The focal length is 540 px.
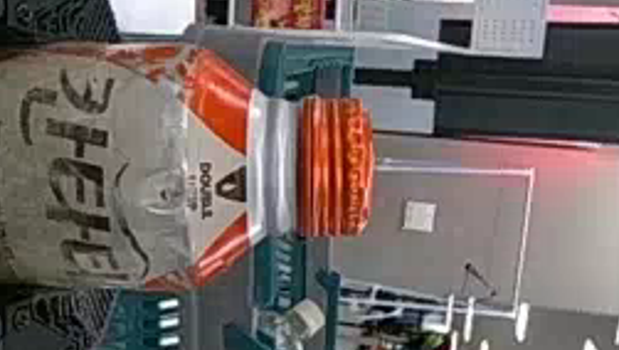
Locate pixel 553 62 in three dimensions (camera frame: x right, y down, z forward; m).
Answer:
(0.641, -0.296, 1.389)

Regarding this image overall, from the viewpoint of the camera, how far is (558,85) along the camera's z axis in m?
1.37

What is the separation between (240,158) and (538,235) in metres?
2.18

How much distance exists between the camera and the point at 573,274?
2094 millimetres

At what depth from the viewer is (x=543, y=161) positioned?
2.00m

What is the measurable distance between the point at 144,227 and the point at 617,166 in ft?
7.21

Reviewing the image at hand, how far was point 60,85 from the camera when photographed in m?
0.12

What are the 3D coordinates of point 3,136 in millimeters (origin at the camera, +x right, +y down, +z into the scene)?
(-66, -8, 115)

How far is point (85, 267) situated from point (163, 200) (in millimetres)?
27

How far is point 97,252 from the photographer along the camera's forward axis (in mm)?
117

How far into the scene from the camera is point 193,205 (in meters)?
0.11

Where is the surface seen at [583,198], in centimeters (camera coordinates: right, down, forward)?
(104.0, 8.9, 201.6)

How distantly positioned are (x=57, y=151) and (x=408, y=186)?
2.01 m

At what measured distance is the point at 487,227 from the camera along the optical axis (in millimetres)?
2073

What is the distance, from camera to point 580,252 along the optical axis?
2.06 m

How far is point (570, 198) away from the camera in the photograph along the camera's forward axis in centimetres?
202.2

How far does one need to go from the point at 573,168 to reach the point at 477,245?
1.507ft

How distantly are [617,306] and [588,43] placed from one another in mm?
1201
